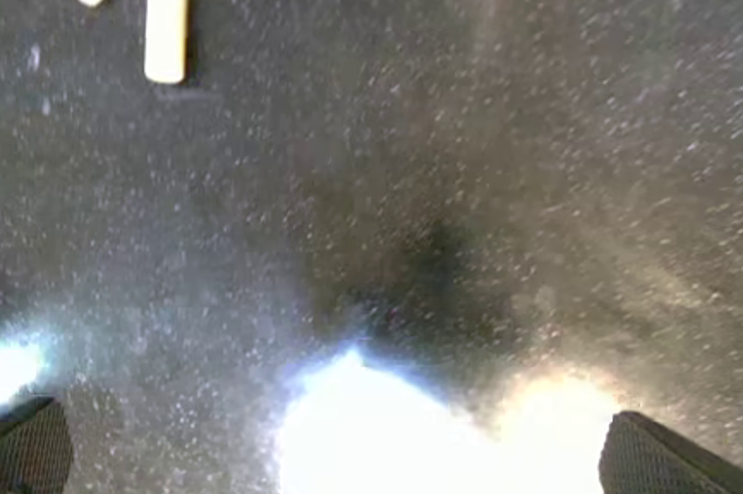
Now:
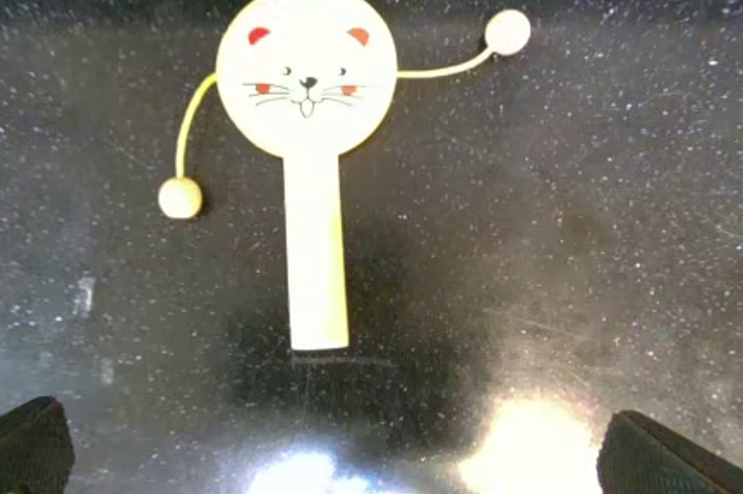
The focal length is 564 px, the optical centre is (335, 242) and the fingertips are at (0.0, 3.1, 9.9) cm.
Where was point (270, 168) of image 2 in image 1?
out of view
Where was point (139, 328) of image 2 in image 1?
[66, 79]
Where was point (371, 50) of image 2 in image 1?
out of view
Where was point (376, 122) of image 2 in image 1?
out of view
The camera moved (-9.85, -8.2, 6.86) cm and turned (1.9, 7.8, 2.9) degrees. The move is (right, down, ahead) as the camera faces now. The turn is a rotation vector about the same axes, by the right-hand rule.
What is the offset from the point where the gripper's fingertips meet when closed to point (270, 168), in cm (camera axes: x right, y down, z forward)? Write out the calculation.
Match in image 1: out of view, so can't triangulate
Depth by eye ≈ 16.4 cm
Right of the camera = (x - centre x) * depth / focal length = (270 - 335) * 16.4 / 564 = -1.9 cm
Down from the camera = (y - centre y) * depth / focal length = (168 - 242) * 16.4 / 564 = -2.2 cm
Offset = (right, down, depth) - fingertips = (-1.9, -2.2, 16.4) - (0.0, 3.1, 9.9) = (-1.9, -5.3, 6.5) cm
Between the fingers? no
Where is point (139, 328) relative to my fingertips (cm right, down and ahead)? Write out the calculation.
Match in image 1: (66, 79)
Lens distortion: small
Without the rotation = (66, 79) rotated by (-1.9, -7.8, -2.9) degrees = (-41, 104)
Shift in y = 104 - 328 = -224 px
Pixels from centre = 104 - 242 = -138 px
Depth = (focal length * move down - pixels from centre * move ahead) / shift = (564 * (-8.2) - (-138) * 6.86) / (-224) = (-4624.8 - (-946.68)) / (-224) = -3678.12 / (-224) = 16.4 cm
Right of the camera = (x - centre x) * depth / focal length = (139 - 335) * 16.4 / 564 = -5.7 cm
Down from the camera = (y - centre y) * depth / focal length = (328 - 242) * 16.4 / 564 = 2.5 cm
Offset = (right, down, depth) - fingertips = (-5.7, 2.5, 16.4) - (0.0, 3.1, 9.9) = (-5.7, -0.6, 6.5) cm
Between the fingers? no
